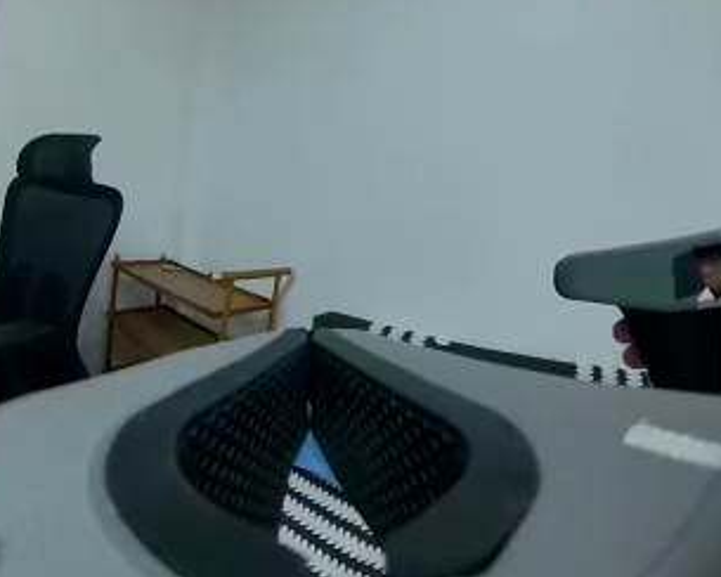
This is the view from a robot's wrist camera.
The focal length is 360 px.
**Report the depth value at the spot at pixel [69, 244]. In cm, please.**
73.8 centimeters.

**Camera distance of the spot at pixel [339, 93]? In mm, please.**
1070 millimeters.

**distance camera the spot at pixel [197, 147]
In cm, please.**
137.2 centimeters.

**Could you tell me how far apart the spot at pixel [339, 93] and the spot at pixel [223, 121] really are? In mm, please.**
559 millimeters.

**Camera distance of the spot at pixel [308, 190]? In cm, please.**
117.5 centimeters.

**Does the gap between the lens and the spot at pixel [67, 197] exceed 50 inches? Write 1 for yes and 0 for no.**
0

